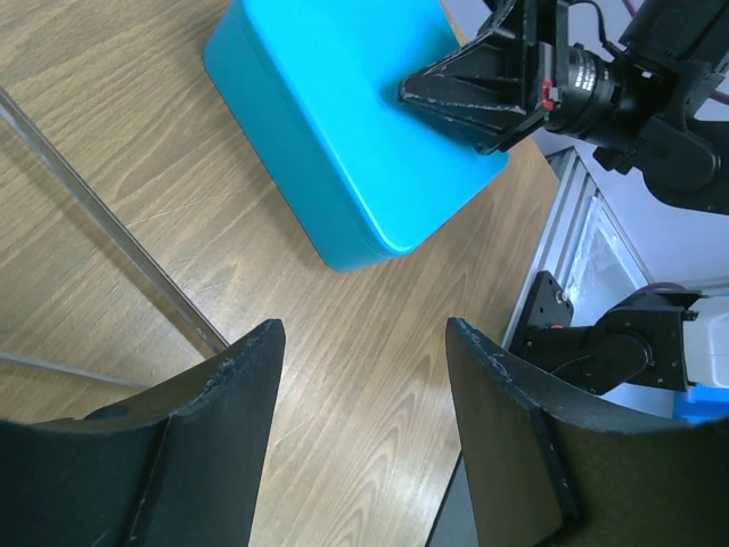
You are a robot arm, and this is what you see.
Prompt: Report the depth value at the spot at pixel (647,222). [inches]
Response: 25in

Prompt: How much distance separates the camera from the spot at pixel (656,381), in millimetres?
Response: 335mm

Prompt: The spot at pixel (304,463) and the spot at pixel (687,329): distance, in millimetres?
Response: 289mm

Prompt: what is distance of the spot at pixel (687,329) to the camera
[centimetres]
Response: 32cm

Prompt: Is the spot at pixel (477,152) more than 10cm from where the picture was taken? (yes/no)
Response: Yes

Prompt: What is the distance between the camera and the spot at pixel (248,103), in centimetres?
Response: 28cm

